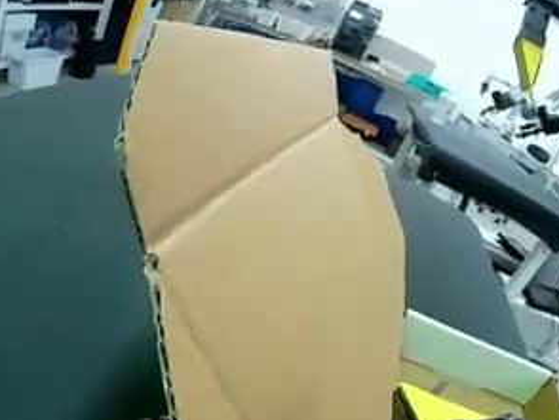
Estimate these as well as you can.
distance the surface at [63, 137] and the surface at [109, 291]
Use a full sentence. The distance from the surface at [63, 137] to the surface at [109, 291] is 0.8 ft.
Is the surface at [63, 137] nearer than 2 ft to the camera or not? yes
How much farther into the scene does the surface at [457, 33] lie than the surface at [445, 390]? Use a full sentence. Relative to the surface at [445, 390], the surface at [457, 33] is further back by 12.5 ft.
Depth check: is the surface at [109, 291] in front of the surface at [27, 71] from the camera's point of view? yes
